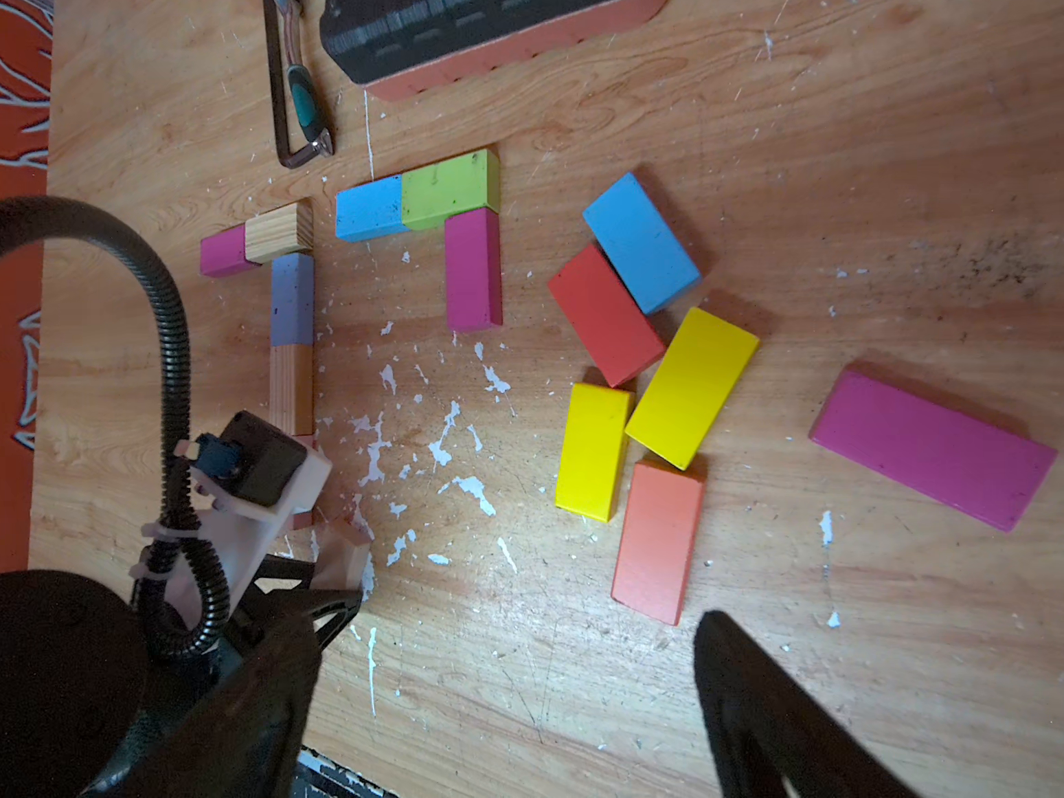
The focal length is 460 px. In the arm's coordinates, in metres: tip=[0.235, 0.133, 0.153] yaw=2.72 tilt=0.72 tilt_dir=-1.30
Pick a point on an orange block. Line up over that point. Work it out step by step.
Orange block: at (665, 498)
Going straight down, the gripper lands at: (650, 518)
Offset right in the picture ≈ 0.006 m
Offset up in the picture ≈ 0.009 m
Picture right, in the arm's axes = (cos(yaw), sin(yaw)) = (cos(2.72), sin(2.72)) = (-0.912, 0.409)
Picture up, in the arm's axes = (-sin(yaw), cos(yaw)) = (-0.409, -0.912)
Move = offset right × picture right + offset up × picture up = 0.006 × (-0.912, 0.409) + 0.009 × (-0.409, -0.912) = (-0.009, -0.006) m
New position = tip + move = (0.235, 0.133) + (-0.009, -0.006) = (0.226, 0.127) m
Length of the move = √((-0.009)² + (-0.006)²) = 0.011 m
Lined up before the move (within 0.02 m)? 0.011 < 0.02, so yes
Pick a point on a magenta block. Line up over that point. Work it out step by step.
Magenta block: at (981, 469)
Going straight down, the gripper lands at: (650, 518)
Offset right in the picture ≈ 0.109 m
Offset up in the picture ≈ 0.027 m
Picture right, in the arm's axes = (cos(yaw), sin(yaw)) = (cos(2.72), sin(2.72)) = (-0.912, 0.409)
Picture up, in the arm's axes = (-sin(yaw), cos(yaw)) = (-0.409, -0.912)
Move = offset right × picture right + offset up × picture up = 0.109 × (-0.912, 0.409) + 0.027 × (-0.409, -0.912) = (-0.110, 0.020) m
New position = tip + move = (0.235, 0.133) + (-0.110, 0.020) = (0.125, 0.153) m
Length of the move = √((-0.110)² + 0.020²) = 0.112 m
Lined up before the move (within 0.02 m)? 0.112 ≥ 0.02, so no
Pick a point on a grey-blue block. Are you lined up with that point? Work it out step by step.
Grey-blue block: at (642, 249)
Going straight down, the gripper lands at: (650, 518)
Offset right in the picture ≈ -0.002 m
Offset up in the picture ≈ 0.114 m
Picture right, in the arm's axes = (cos(yaw), sin(yaw)) = (cos(2.72), sin(2.72)) = (-0.912, 0.409)
Picture up, in the arm's axes = (-sin(yaw), cos(yaw)) = (-0.409, -0.912)
Move = offset right × picture right + offset up × picture up = -0.002 × (-0.912, 0.409) + 0.114 × (-0.409, -0.912) = (-0.045, -0.105) m
New position = tip + move = (0.235, 0.133) + (-0.045, -0.105) = (0.190, 0.028) m
Length of the move = √((-0.045)² + (-0.105)²) = 0.114 m
Lined up (within 0.02 m)? 0.114 ≥ 0.02, so no
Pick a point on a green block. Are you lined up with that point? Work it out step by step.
Green block: at (455, 186)
Going straight down, the gripper lands at: (650, 518)
Offset right in the picture ≈ -0.106 m
Offset up in the picture ≈ 0.163 m
Picture right, in the arm's axes = (cos(yaw), sin(yaw)) = (cos(2.72), sin(2.72)) = (-0.912, 0.409)
Picture up, in the arm's axes = (-sin(yaw), cos(yaw)) = (-0.409, -0.912)
Move = offset right × picture right + offset up × picture up = -0.106 × (-0.912, 0.409) + 0.163 × (-0.409, -0.912) = (0.030, -0.192) m
New position = tip + move = (0.235, 0.133) + (0.030, -0.192) = (0.265, -0.059) m
Length of the move = √(0.030² + (-0.192)²) = 0.194 m
Lined up (within 0.02 m)? 0.194 ≥ 0.02, so no
